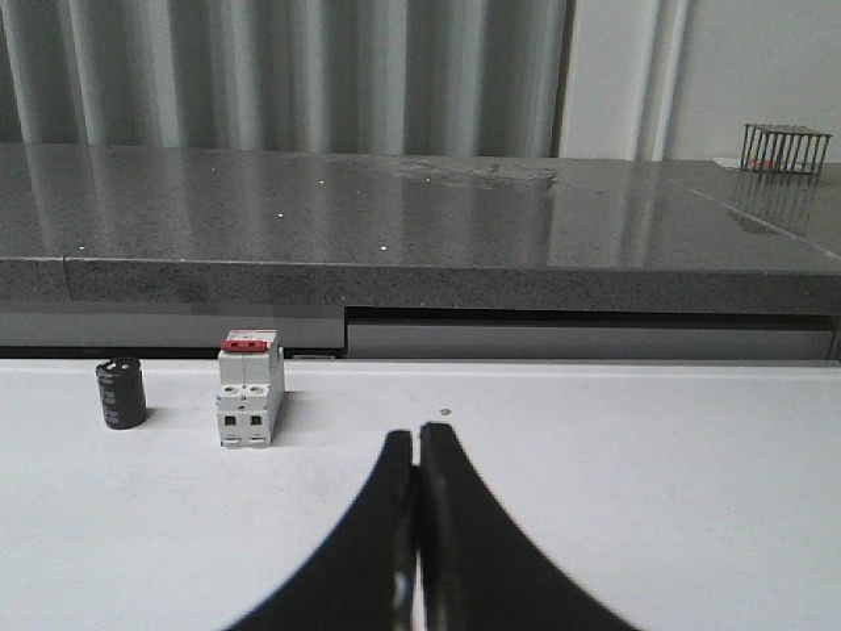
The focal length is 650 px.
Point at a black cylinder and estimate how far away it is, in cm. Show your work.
Position in the image: (118, 375)
Endpoints: (116, 357), (126, 428)
Apparent span = sqrt((126 - 116)**2 + (428 - 357)**2) = 72 px
Actual span ~ 5.2 cm
Depth = focal length * actual span / apparent span = 650 * 5.2 / 72 = 46.9 cm
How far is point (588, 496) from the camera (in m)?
0.426
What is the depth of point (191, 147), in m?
1.077
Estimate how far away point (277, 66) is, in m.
1.074
